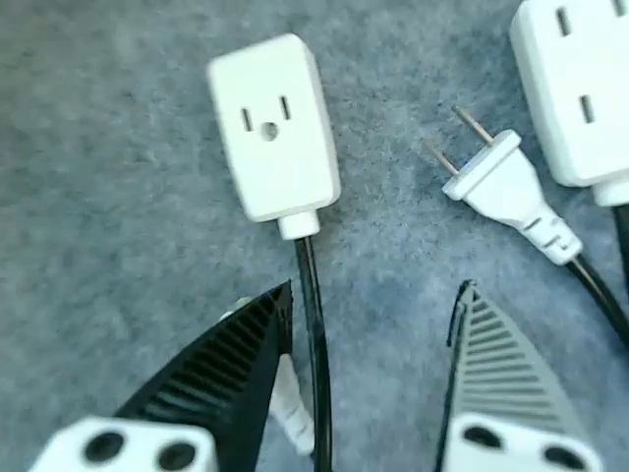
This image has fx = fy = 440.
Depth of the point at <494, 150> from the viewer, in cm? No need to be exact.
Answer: roughly 12 cm
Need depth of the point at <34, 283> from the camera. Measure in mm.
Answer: roughly 179 mm
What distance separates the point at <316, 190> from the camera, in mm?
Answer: roughly 122 mm
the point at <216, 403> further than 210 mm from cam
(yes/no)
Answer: no
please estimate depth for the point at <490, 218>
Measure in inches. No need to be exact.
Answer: roughly 5 in
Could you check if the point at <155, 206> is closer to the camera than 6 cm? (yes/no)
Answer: no
